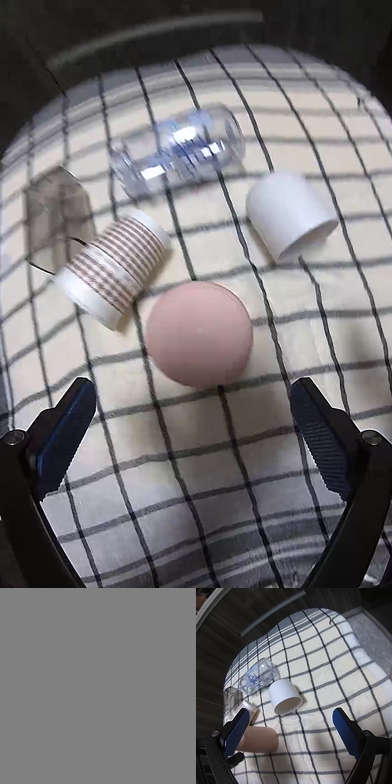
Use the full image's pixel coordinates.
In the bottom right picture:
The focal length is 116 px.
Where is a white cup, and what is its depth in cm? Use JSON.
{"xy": [284, 699], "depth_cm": 22.7}
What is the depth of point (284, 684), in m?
0.256
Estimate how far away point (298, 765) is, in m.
0.211
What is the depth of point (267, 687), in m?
0.358
